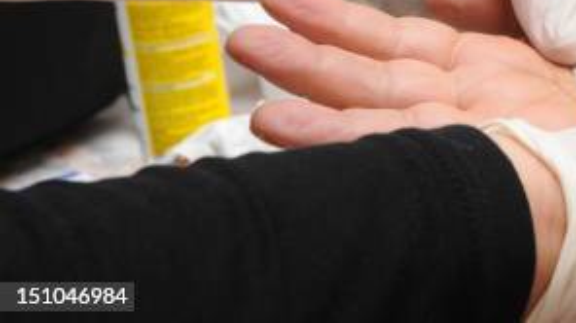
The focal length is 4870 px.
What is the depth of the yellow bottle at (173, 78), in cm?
188.3
